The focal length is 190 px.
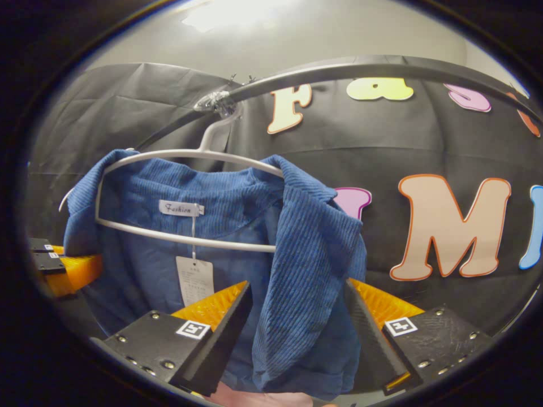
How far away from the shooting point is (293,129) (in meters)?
0.604

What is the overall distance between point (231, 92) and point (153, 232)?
0.598 feet

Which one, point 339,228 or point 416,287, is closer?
point 339,228

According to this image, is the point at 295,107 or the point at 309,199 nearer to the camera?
the point at 309,199

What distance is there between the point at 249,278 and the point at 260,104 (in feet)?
2.913

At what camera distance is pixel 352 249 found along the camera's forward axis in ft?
0.488

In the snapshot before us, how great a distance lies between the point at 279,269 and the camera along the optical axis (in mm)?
122

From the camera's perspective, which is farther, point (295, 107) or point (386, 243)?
point (295, 107)

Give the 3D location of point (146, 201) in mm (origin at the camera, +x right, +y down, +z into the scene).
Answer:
(-139, -4, 165)

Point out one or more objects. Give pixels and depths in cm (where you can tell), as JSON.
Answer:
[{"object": "blue corduroy jacket", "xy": [296, 249], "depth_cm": 13.0}, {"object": "dark clothes rail", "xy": [386, 68]}, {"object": "plain pale ceiling", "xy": [330, 34]}]

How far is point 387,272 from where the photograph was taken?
34.2 cm

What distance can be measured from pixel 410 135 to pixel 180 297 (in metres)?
0.601

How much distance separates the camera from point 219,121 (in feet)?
0.569

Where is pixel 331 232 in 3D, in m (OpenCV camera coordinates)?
(0.050, 0.028, 0.144)

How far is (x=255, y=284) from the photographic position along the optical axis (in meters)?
0.159

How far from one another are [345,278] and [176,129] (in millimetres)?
315

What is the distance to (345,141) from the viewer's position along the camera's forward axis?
1.525ft

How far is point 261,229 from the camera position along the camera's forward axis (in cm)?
17.8
